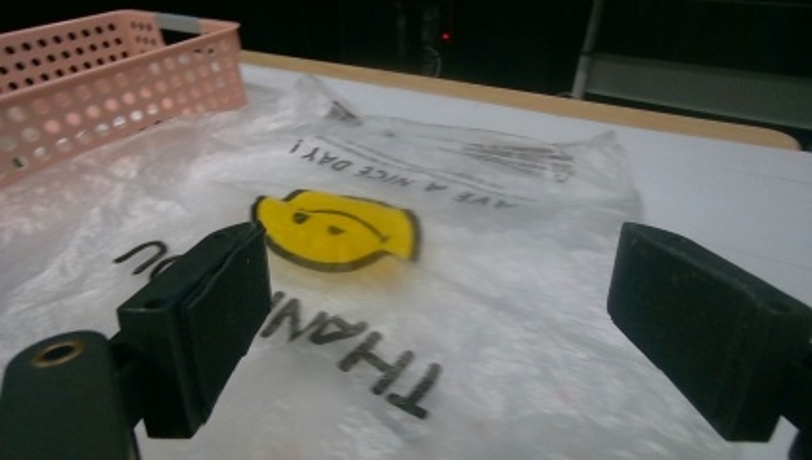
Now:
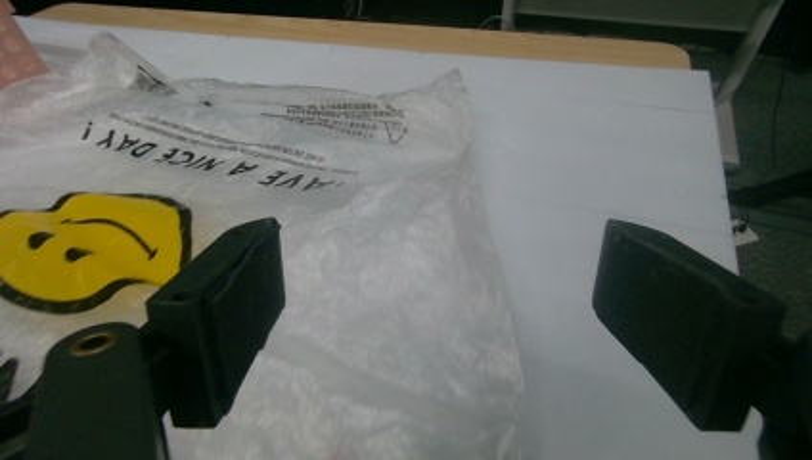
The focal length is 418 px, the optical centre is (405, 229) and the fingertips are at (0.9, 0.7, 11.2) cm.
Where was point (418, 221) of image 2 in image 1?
[589, 241]
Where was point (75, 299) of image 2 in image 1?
[337, 262]
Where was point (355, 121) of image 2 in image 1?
[526, 162]
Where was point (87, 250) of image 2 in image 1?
[342, 228]
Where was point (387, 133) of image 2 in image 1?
[554, 173]
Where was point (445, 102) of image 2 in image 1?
[606, 155]
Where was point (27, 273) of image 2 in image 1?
[296, 240]
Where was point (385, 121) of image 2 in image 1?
[557, 164]
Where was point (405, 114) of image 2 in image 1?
[575, 160]
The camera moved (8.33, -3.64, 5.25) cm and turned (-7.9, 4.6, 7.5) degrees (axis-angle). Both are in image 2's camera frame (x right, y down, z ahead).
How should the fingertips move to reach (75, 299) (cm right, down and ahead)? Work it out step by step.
In image 1: (337, 262)
Lens distortion: small
With the camera's turn undone = (337, 262) rotated by (7.9, -4.6, -7.5) degrees = (304, 215)
Shift in x = 304 - 75 = 229 px
Pixels from centre = 304 - 405 = -101 px
Depth = (focal length * move right - pixels from centre * move ahead) / shift = (418 * 8.33 - (-101) * 5.25) / 229 = (3481.94 - (-530.25)) / 229 = 4012.19 / 229 = 17.5 cm
Right of the camera: about -14.0 cm
Down from the camera: about 3.0 cm
Offset = (right, down, depth) - fingertips = (-14.0, 3.0, 17.5) - (0.9, 0.7, 11.2) = (-14.9, 2.3, 6.3) cm
Is that point where the fingertips would close? no
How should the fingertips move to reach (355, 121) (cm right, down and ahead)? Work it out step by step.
In image 1: (526, 162)
Lens distortion: small
With the camera's turn undone = (526, 162) rotated by (7.9, -4.6, -7.5) degrees = (480, 90)
Shift in x = 480 - 355 = 125 px
Pixels from centre = 480 - 405 = 75 px
Depth = (focal length * move right - pixels from centre * move ahead) / shift = (418 * 8.33 - 75 * 5.25) / 125 = (3481.94 - 393.75) / 125 = 3088.19 / 125 = 24.7 cm
Right of the camera = (x - centre x) * depth / focal length = (355 - 405) * 24.7 / 418 = -3.0 cm
Down from the camera = (y - centre y) * depth / focal length = (121 - 229) * 24.7 / 418 = -6.4 cm
Offset = (right, down, depth) - fingertips = (-3.0, -6.4, 24.7) - (0.9, 0.7, 11.2) = (-3.9, -7.1, 13.5) cm
Is that point where the fingertips would close? no
